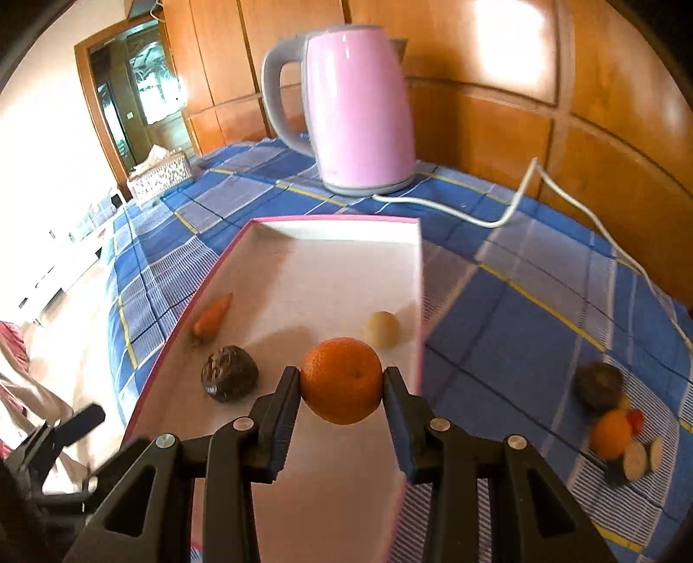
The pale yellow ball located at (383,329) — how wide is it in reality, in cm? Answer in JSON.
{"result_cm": 2.4}
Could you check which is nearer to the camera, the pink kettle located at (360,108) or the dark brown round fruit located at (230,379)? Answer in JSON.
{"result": "dark brown round fruit"}
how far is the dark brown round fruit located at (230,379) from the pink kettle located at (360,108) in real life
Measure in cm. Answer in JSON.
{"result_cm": 31.0}
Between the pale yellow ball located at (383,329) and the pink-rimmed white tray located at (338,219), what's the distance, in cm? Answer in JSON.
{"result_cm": 13.7}
